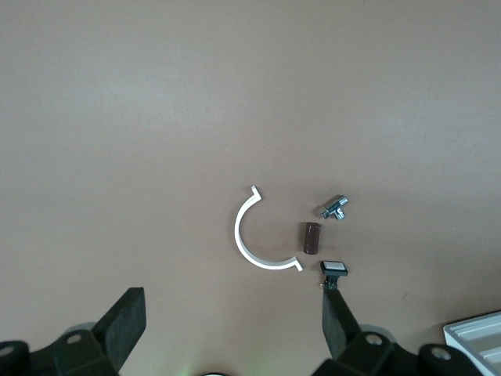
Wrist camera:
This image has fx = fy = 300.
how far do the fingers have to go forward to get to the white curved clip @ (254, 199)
17.3 in

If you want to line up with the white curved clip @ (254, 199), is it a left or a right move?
right

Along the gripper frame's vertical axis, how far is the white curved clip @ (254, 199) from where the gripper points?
up 0.3 in

